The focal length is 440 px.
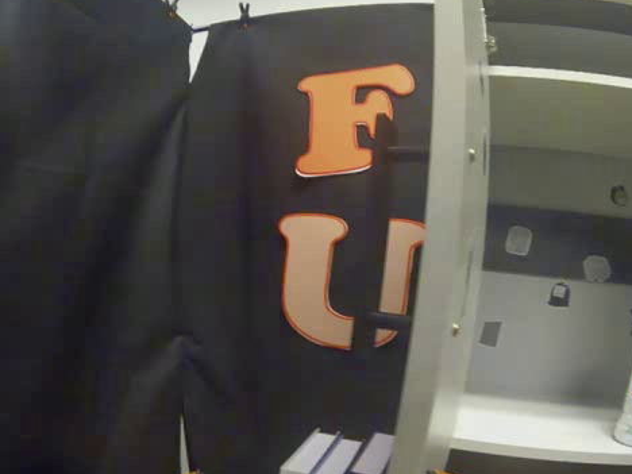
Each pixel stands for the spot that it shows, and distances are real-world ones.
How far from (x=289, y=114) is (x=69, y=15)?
594 millimetres

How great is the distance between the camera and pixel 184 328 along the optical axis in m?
0.963

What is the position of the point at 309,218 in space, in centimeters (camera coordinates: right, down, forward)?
(-1.4, -4.9, 96.6)

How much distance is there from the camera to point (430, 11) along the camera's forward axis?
3.298ft

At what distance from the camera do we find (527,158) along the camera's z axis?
666mm

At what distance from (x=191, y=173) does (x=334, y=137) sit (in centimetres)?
35.9

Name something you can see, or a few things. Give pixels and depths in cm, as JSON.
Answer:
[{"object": "cabinet shelf", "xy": [539, 432], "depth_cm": 39.0}]

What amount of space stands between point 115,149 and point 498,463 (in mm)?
979

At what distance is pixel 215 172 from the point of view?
1.034 meters

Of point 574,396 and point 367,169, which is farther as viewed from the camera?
point 367,169

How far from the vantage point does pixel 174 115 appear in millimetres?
1009

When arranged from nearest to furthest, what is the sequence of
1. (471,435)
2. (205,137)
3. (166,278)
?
1. (471,435)
2. (166,278)
3. (205,137)

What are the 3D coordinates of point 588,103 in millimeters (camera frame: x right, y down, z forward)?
(340, -203, 447)

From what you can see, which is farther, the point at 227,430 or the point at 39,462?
the point at 227,430

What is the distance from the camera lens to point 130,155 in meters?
0.854

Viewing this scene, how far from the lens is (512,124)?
0.579 m

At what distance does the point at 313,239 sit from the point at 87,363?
56.3 centimetres

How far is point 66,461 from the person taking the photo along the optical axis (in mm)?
615
